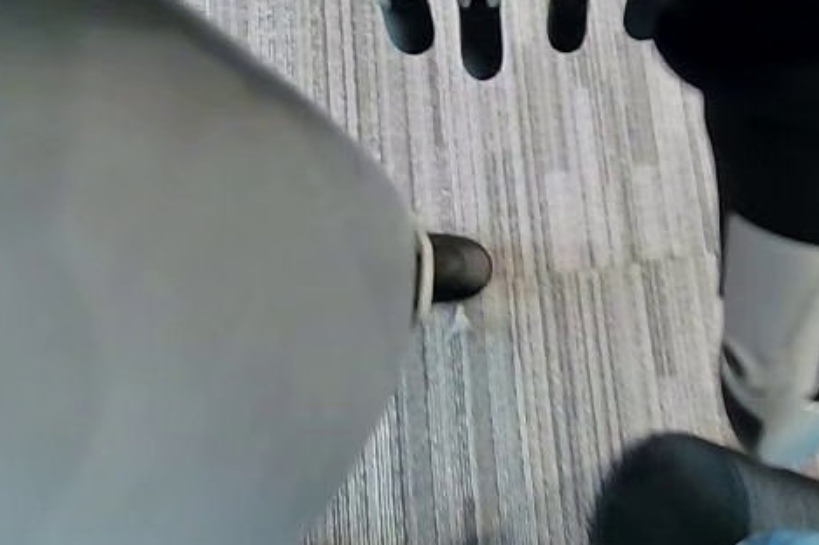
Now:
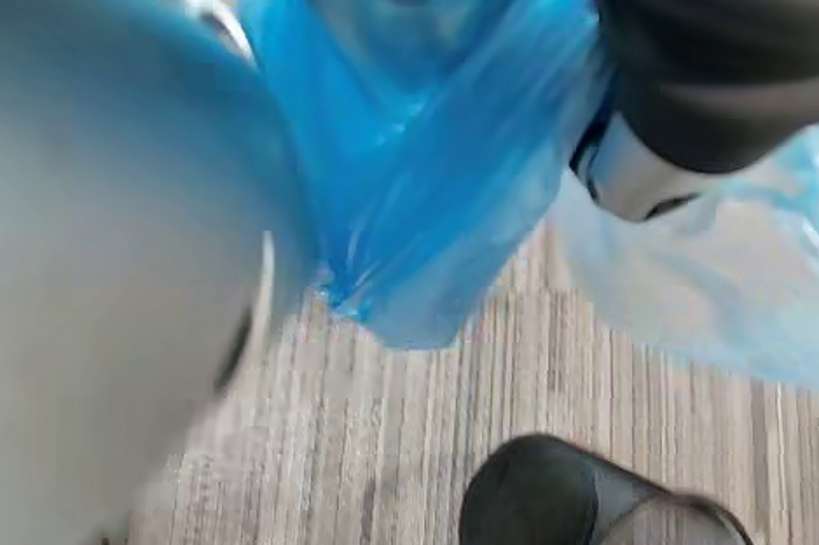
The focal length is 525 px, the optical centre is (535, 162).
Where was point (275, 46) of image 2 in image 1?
moved
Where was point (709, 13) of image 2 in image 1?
on the gripper
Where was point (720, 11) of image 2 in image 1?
on the gripper
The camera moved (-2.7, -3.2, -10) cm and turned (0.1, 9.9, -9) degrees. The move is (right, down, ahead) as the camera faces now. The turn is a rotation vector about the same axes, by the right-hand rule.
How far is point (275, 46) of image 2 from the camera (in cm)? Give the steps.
Match in image 1: it moved, so can't triangulate
Depth ≈ 8.8 cm
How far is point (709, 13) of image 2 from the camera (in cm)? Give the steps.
Match in image 1: it moves with the camera, so can't triangulate
Depth ≈ 6.2 cm
